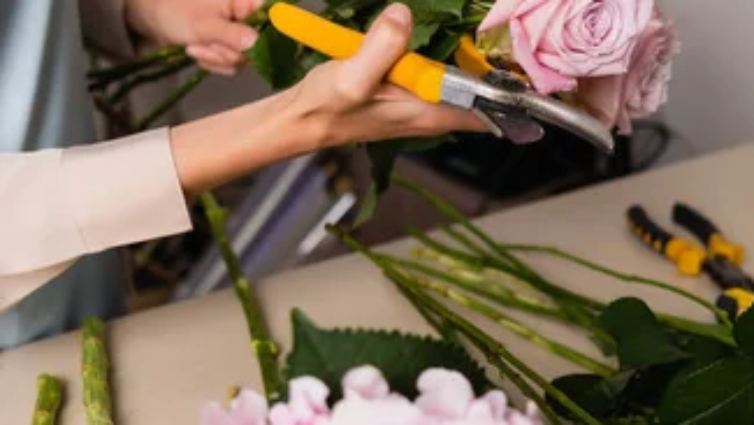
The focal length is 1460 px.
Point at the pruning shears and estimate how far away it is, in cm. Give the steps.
Pixel: (455, 82)
Edge pixels: (270, 15), (613, 140)
Apparent size = sqrt((613 - 270)^2 + (140 - 15)^2) = 365 px
Physical size ≈ 19.2 cm
Distance from the camera = focal length * physical size / apparent size = 1460 * 19.2 / 365 = 76.8 cm
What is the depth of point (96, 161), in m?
0.79
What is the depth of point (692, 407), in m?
0.76
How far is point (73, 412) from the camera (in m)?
0.86
